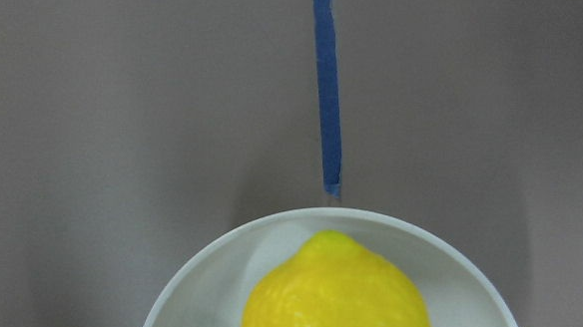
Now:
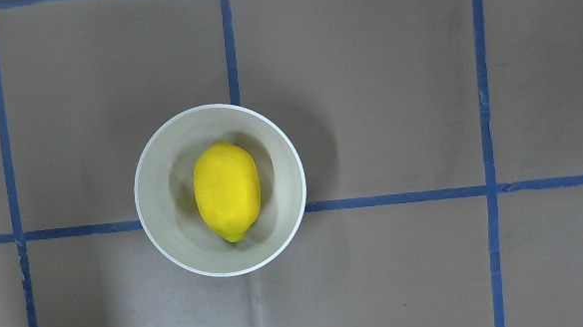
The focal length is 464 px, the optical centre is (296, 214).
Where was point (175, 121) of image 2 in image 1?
[229, 241]
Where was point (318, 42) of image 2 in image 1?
[509, 52]
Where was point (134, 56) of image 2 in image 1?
[134, 69]
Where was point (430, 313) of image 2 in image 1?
out of view
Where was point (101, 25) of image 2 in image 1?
[69, 5]
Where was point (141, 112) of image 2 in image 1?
[147, 178]
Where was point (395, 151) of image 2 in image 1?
out of view
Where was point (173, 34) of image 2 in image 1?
[213, 27]
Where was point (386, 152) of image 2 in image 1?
out of view
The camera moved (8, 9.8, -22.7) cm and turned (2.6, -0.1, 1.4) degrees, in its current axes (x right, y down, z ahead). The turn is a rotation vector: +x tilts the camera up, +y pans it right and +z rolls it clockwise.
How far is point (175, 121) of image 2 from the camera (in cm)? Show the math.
In image 1: (229, 241)
Lens distortion: small
With the camera's turn undone = (229, 241) rotated by (-2.6, 0.1, -1.4) degrees = (231, 264)
Disparity in y = 264 - 121 = 143 px
Pixels from centre = 264 - 214 = 50 px
Depth = (focal length * move down - pixels from centre * move ahead) / disparity = (464 * 9.8 - 50 * (-22.7)) / 143 = (4547.2 - (-1135)) / 143 = 5682.2 / 143 = 39.7 cm
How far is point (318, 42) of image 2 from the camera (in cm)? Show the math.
In image 1: (509, 52)
Lens distortion: small
With the camera's turn undone = (509, 52) rotated by (-2.6, 0.1, -1.4) degrees = (503, 70)
Disparity in x = 503 - 318 = 185 px
Pixels from centre = 503 - 296 = 207 px
Depth = (focal length * move right - pixels from centre * move ahead) / disparity = (464 * 8 - 207 * (-22.7)) / 185 = (3712 - (-4698.9)) / 185 = 8410.9 / 185 = 45.5 cm
